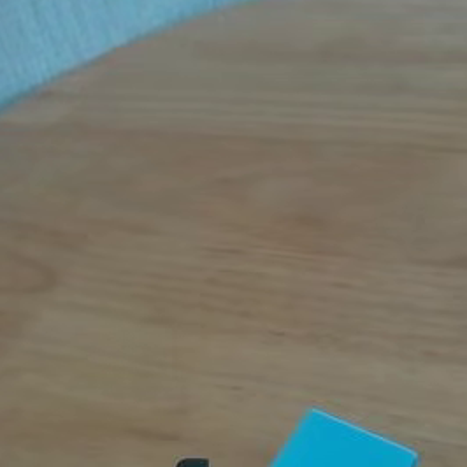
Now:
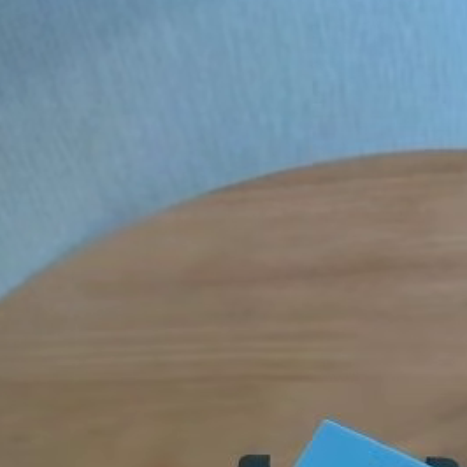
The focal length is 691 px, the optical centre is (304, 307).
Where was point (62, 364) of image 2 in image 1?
[177, 118]
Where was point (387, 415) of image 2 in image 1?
out of view
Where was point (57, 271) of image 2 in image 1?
[165, 35]
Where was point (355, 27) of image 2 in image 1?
out of view
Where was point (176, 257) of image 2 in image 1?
[306, 32]
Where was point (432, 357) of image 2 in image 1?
out of view
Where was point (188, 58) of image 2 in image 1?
out of view
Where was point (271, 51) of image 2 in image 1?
out of view
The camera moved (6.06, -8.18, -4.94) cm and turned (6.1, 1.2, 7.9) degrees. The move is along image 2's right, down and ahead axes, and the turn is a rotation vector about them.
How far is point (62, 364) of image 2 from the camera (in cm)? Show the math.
Same point in image 1: (177, 118)
Lens distortion: small
Corrected for the turn = (177, 118) rotated by (-6.1, -1.2, -7.9) degrees = (146, 214)
Disparity in y = 214 - 364 = -150 px
Pixels from centre = 214 - 307 = -93 px
Depth = (focal length * move down - pixels from centre * move ahead) / disparity = (691 * (-8.18) - (-93) * (-4.94)) / (-150) = (-5652.38 - 459.42) / (-150) = -6111.8 / (-150) = 40.7 cm
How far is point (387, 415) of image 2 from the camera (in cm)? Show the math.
Same point in image 1: out of view, so can't triangulate
Depth by eye ~ 33.0 cm
